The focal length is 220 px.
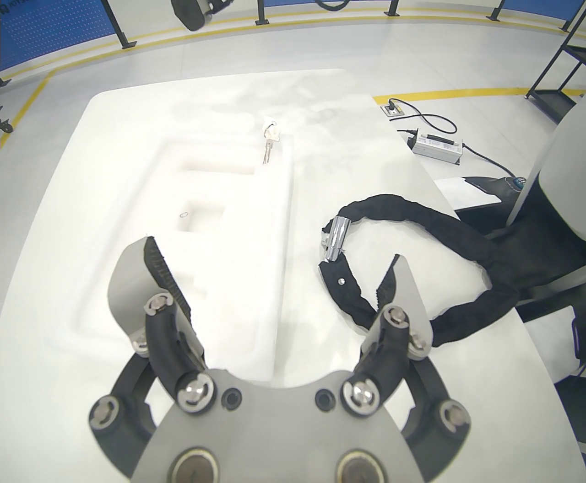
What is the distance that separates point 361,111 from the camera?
423mm

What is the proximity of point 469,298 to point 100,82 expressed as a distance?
9.197 ft

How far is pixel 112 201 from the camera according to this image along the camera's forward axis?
0.989ft

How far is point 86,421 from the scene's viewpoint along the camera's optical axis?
0.555 ft

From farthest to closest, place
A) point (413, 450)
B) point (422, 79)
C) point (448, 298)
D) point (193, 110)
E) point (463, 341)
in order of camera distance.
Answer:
point (422, 79) > point (193, 110) > point (448, 298) > point (463, 341) > point (413, 450)

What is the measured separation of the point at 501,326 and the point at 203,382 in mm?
308

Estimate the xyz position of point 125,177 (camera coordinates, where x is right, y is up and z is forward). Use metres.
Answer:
(-0.236, 0.105, 0.326)

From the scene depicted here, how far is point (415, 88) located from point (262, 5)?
1.841m

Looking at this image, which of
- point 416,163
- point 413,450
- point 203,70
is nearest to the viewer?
point 413,450

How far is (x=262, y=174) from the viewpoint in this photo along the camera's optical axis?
286 mm

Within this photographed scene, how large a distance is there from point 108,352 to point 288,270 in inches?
7.13

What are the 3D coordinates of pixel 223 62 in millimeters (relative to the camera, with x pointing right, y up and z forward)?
(-496, 1591, 1829)

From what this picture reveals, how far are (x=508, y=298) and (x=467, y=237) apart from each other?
0.079 metres

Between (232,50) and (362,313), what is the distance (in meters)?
2.610

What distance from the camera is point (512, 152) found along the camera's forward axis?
1.231 metres

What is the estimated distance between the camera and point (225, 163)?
0.970ft

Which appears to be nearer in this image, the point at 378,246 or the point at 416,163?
the point at 378,246

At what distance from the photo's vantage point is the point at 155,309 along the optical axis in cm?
7.7

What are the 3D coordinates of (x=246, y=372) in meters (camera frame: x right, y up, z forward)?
(-0.026, -0.098, 0.166)

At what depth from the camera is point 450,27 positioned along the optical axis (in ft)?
7.133

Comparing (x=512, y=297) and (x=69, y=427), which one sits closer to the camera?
(x=69, y=427)

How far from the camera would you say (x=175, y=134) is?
1.034ft

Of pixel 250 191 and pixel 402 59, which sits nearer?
pixel 250 191
